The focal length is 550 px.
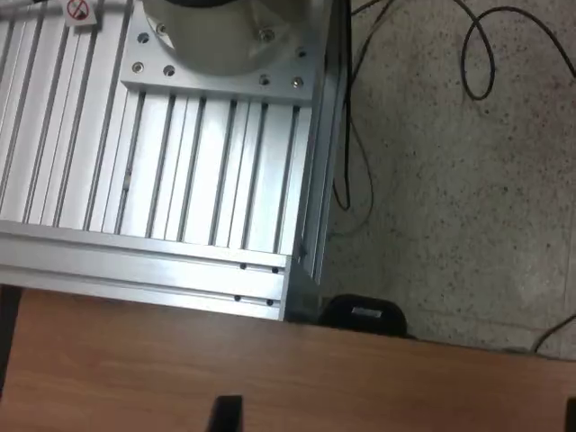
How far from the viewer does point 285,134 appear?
0.522m

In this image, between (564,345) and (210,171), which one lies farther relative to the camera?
(564,345)

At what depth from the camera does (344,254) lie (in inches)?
50.83

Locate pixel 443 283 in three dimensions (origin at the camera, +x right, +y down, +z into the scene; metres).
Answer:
(0.355, 0.149, 1.257)

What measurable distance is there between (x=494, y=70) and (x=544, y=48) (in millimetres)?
127

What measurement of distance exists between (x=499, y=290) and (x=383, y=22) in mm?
704

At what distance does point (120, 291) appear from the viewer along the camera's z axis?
51.2 centimetres

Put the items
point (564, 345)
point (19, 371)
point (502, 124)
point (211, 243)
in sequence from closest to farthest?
point (211, 243) → point (19, 371) → point (564, 345) → point (502, 124)

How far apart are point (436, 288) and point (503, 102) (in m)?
0.472

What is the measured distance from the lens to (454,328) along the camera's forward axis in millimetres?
1238

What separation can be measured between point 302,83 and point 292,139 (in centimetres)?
5.3

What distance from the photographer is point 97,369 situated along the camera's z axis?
0.557 meters

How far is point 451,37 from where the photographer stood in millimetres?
1357

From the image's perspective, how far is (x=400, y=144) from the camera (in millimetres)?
1324

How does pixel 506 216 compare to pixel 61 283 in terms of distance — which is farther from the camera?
pixel 506 216

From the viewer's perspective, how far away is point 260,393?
1.758 feet

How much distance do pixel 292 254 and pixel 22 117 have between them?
30.5 cm

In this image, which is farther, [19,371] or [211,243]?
[19,371]

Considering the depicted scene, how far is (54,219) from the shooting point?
1.748 ft

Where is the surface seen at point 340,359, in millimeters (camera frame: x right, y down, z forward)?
(52, 137, 534)

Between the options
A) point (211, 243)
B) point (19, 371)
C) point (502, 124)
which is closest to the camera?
point (211, 243)

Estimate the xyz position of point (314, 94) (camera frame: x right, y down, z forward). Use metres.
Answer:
(0.026, -0.115, 0.514)

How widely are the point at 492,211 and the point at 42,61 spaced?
1.022 m
